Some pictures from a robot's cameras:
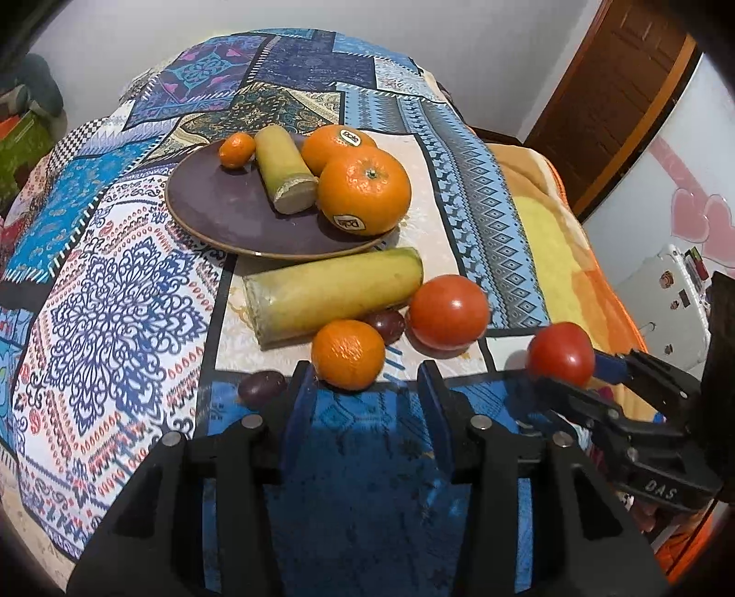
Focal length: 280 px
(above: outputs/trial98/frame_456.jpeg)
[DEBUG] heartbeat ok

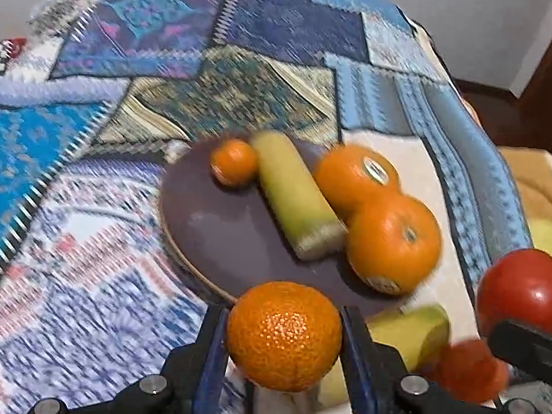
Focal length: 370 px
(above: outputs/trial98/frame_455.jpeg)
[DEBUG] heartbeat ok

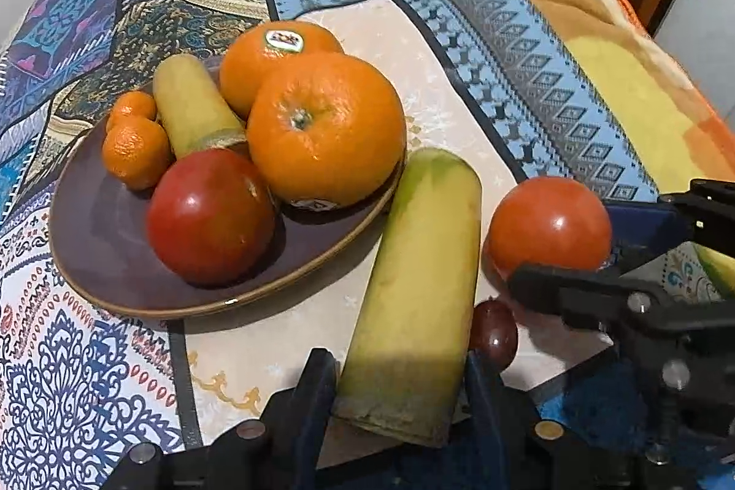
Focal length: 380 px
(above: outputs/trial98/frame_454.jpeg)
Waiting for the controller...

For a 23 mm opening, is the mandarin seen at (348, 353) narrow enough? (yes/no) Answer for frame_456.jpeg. No
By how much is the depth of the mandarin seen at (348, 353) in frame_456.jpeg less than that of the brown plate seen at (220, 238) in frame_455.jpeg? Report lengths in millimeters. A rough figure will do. 107
